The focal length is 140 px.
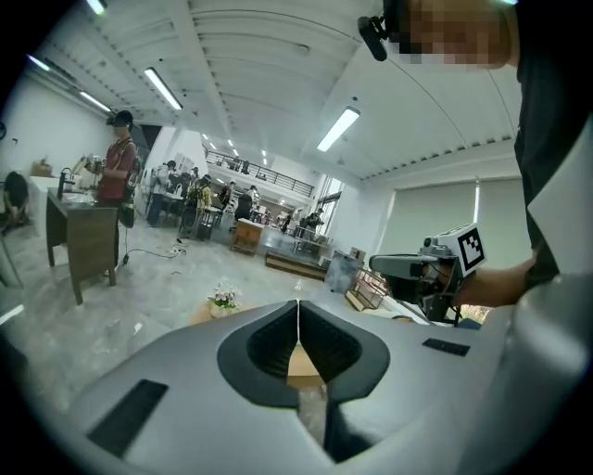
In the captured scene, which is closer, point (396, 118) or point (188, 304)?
point (188, 304)

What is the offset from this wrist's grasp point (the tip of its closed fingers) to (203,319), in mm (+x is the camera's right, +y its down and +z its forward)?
(-506, 405, 486)

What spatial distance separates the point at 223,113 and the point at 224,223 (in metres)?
2.946

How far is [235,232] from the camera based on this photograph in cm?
311.4

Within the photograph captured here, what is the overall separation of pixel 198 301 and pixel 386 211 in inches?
135.50

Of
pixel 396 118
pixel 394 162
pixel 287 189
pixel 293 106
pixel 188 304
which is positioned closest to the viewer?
pixel 188 304

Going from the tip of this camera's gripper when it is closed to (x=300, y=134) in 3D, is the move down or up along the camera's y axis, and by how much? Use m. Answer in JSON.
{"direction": "up", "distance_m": 2.164}

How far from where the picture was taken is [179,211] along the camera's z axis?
3.001 meters

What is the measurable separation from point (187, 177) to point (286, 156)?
2850mm

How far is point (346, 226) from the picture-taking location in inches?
149.13

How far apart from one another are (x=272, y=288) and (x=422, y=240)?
8.504 feet

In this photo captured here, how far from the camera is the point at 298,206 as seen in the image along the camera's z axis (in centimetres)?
483.4

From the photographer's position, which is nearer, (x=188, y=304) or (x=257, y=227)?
(x=188, y=304)

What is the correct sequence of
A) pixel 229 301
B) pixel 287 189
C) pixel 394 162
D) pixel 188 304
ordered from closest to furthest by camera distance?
pixel 229 301 → pixel 188 304 → pixel 394 162 → pixel 287 189

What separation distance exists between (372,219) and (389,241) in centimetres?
71.0

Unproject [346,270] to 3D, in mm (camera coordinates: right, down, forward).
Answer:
(1000, 743, 2678)

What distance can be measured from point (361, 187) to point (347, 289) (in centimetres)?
270.8

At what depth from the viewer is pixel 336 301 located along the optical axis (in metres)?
2.339

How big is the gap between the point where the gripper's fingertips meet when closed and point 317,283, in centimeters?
306.0

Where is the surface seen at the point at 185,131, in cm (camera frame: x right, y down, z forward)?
(-332.8, -305.8, 297.1)

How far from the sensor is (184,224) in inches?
100.87

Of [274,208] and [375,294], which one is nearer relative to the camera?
[375,294]

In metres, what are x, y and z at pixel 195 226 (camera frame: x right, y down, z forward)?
(-2.359, -0.153, 2.867)

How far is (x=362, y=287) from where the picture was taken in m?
2.484

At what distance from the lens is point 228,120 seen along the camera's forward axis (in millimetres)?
2528

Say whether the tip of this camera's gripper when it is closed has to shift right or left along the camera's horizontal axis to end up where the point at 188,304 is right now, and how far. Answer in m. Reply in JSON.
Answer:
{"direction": "left", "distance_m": 1.088}

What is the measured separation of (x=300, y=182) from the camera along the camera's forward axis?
4.691m
